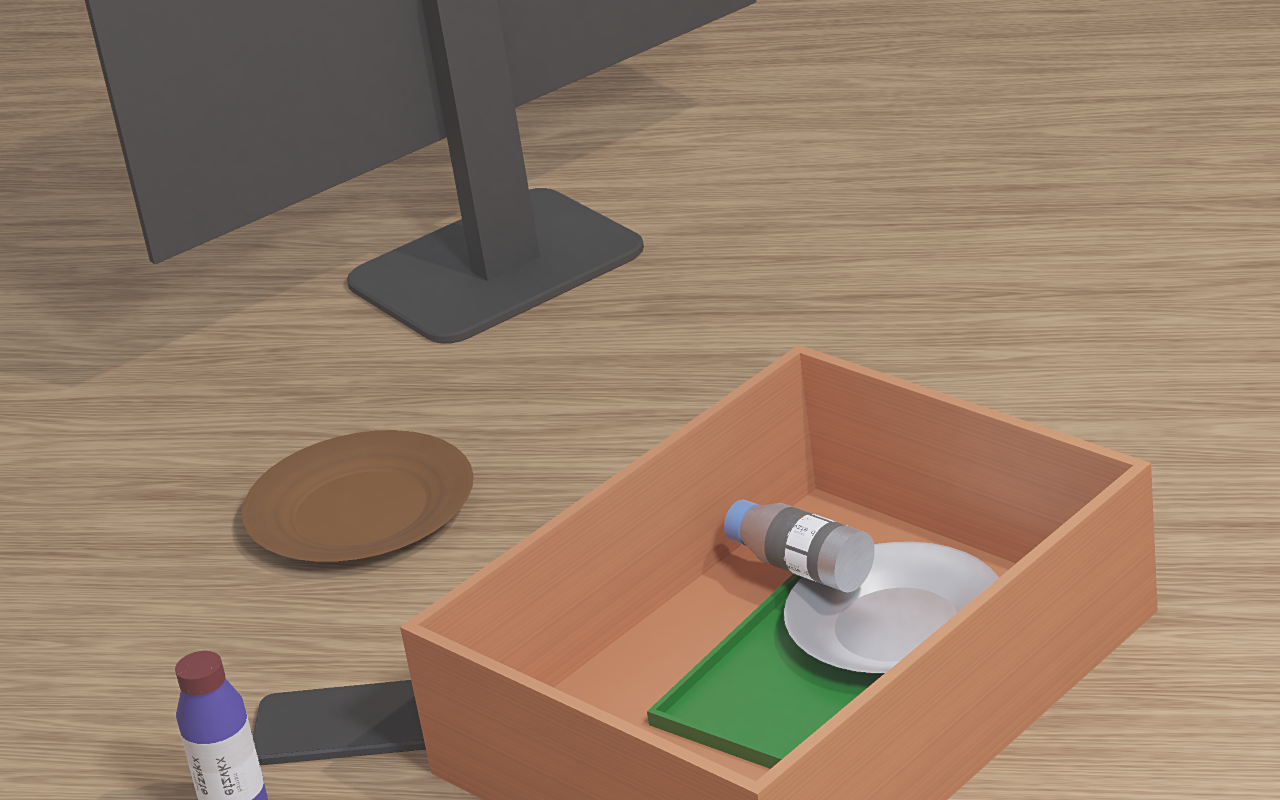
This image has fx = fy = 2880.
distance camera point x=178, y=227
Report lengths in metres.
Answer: 2.27 m.
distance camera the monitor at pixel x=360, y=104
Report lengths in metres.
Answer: 2.33 m.
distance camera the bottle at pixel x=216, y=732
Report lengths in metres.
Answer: 1.84 m.
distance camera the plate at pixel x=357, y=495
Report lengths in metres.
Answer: 2.19 m.
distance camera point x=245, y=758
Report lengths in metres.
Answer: 1.86 m.
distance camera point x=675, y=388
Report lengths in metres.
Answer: 2.27 m.
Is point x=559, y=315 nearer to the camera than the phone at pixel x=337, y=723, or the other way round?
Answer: The phone at pixel x=337, y=723.
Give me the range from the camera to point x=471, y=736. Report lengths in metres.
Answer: 1.84 m.
